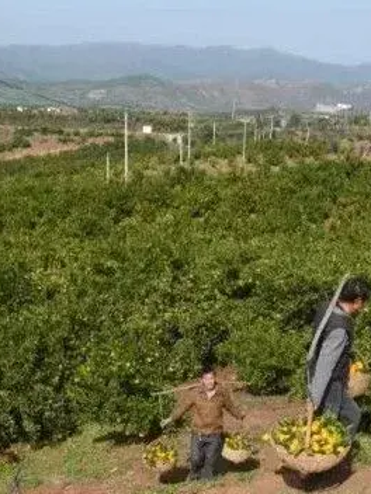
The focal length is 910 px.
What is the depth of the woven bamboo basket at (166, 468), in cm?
1003.5
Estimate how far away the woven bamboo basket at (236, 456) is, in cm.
961.7
